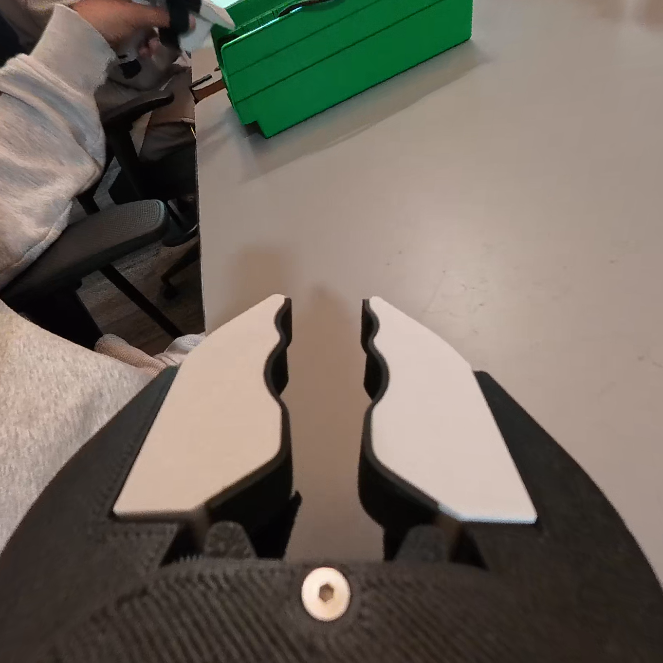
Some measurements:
[request] Give the depth of the sleeve @ (28, 154) relative to the camera. Report lengths in m. Leave out the unit.
[reply] 0.396
[request] Is the table @ (519, 184) more remote from the camera than the point at (152, 33)?
[reply] Nope
[request] Does the camera see the point at (301, 204) from a shorter distance than the point at (279, 521)?
[reply] Nope
[request] Is the distance from the camera to the point at (192, 171) greater than the distance to the point at (271, 206)?
[reply] Yep
[request] Depth of the point at (62, 255) from the viewer? Report lengths in m. Leave out the unit.
[reply] 0.385
[request] Give the depth of the point at (46, 637) relative to the camera. Report lengths in m. Leave out the unit.
[reply] 0.050
[request] From the sleeve @ (28, 154), how far is the table @ (519, 184)? Report lengths in m. Leave out the unit.
[reply] 0.466
